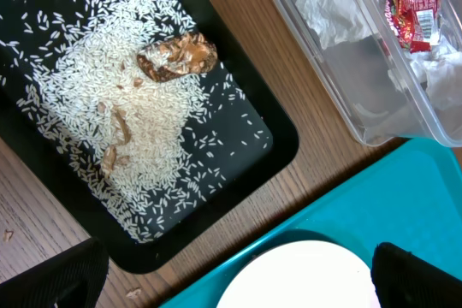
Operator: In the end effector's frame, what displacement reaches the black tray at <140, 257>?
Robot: 8.7 centimetres to the left, 11.4 centimetres down, 10.6 centimetres forward
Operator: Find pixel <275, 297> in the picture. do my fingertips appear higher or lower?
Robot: higher
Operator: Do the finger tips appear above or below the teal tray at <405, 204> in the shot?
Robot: below
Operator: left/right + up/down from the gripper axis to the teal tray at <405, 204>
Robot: 18.8 centimetres to the right, 11.9 centimetres down
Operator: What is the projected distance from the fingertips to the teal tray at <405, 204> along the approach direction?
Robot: 18.9 centimetres
